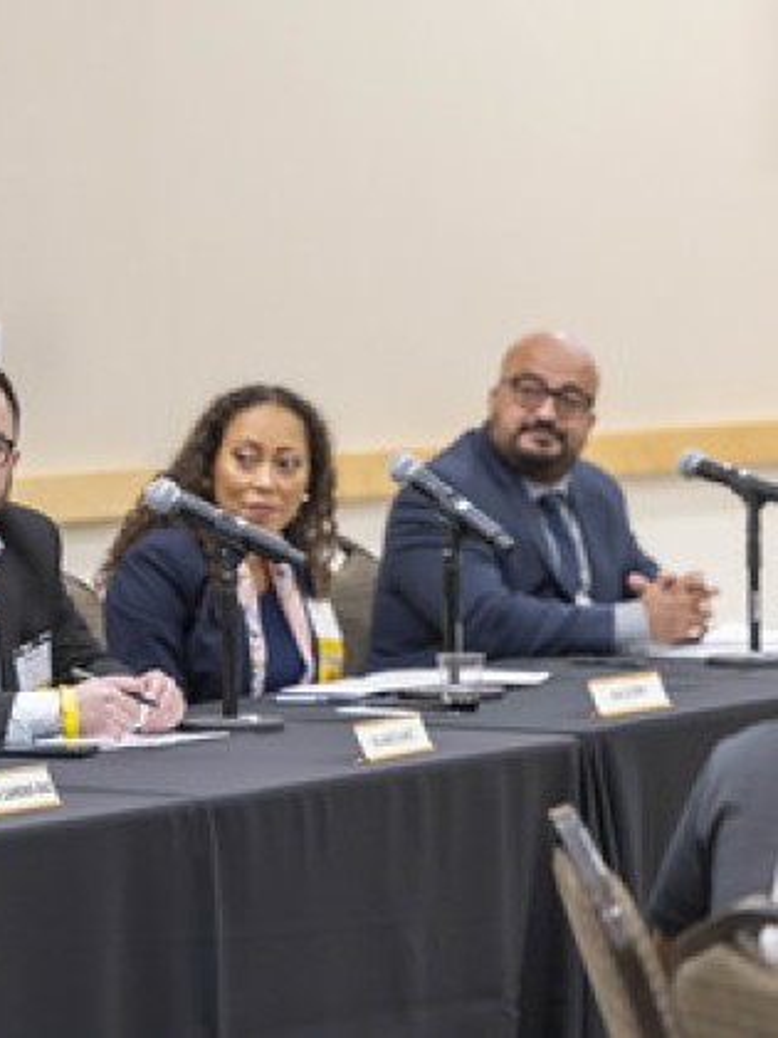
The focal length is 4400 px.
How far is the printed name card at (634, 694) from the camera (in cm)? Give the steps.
Opposite edges: (590, 699), (666, 688)
Actual size ≈ 12.0 cm
Apparent size = √((666 − 590)² + (699 − 688)²) = 77 px
Distance from the camera = focal length × actual size / apparent size = 4400 × 12.0 / 77 = 685.7 cm
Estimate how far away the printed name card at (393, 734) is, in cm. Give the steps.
Opposite edges: (356, 743), (429, 731)
Actual size ≈ 10.3 cm
Apparent size = √((429 − 356)² + (743 − 731)²) = 74 px
Distance from the camera = focal length × actual size / apparent size = 4400 × 10.3 / 74 = 612.4 cm
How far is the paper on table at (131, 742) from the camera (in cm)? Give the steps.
Opposite edges: (33, 745), (229, 736)
Actual size ≈ 29.0 cm
Apparent size = √((229 − 33)² + (745 − 736)²) = 196 px
Distance from the camera = focal length × actual size / apparent size = 4400 × 29.0 / 196 = 651.0 cm
